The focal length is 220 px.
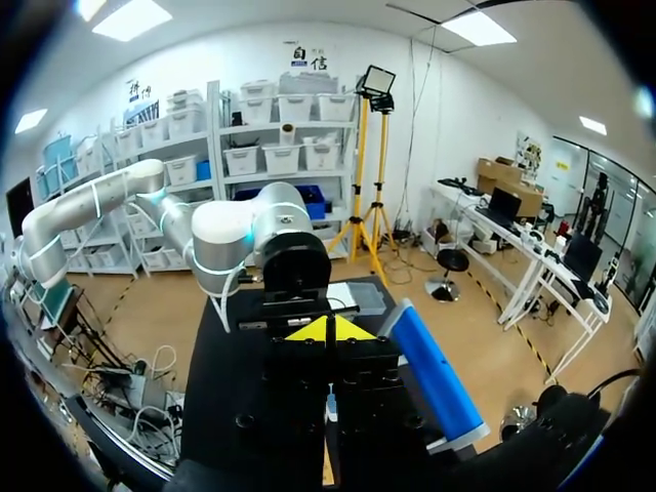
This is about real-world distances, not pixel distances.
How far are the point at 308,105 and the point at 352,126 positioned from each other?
0.402 meters

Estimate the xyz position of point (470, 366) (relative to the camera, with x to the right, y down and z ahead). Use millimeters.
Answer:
(995, 907, 1121)

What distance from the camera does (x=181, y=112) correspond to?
1.241 meters

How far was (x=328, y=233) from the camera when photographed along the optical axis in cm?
231.3

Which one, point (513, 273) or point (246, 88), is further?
point (513, 273)

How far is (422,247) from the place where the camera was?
8.354ft

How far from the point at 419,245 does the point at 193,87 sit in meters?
3.253

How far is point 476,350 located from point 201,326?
1.767 meters

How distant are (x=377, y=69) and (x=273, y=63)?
115.0 cm

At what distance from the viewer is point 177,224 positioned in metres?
0.374

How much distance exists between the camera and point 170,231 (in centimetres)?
37.3

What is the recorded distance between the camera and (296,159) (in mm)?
1584

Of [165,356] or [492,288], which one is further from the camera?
[492,288]

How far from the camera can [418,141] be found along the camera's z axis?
2273mm

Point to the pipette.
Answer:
(333, 407)

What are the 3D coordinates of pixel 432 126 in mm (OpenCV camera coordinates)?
(1224, -1400, 2198)

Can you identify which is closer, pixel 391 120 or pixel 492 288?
pixel 492 288

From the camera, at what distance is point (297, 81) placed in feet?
5.653
